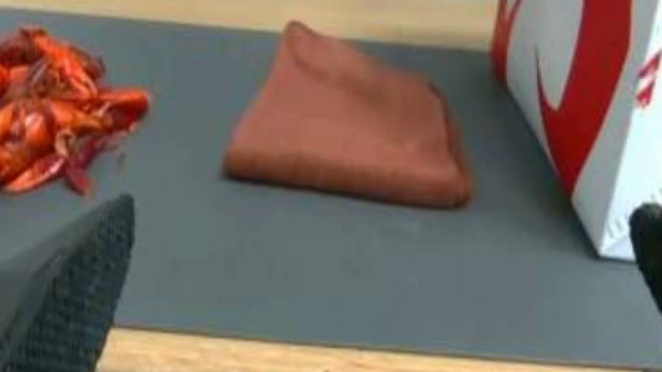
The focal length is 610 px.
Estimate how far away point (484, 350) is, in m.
0.269
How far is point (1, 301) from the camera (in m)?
0.089
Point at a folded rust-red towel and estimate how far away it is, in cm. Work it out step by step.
Location: (346, 119)
Edge pixels: (254, 98), (458, 130)
Size in pixels = sqrt((458 - 254)^2 + (130 - 98)^2) = 206 px
True size ≈ 14.1 cm
Distance from the camera = focal length * true size / size in pixels = 610 * 14.1 / 206 = 41.8 cm
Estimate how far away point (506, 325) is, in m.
0.284
